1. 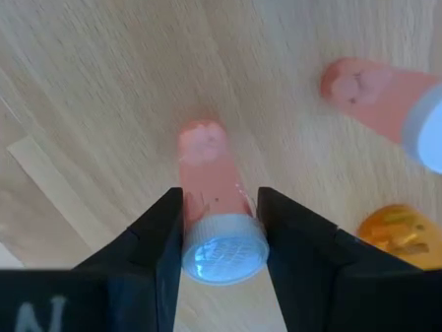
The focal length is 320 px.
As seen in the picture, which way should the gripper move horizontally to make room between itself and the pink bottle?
left
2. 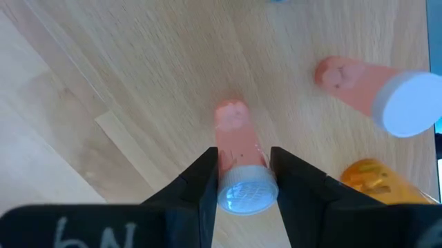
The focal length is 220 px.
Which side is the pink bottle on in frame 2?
right
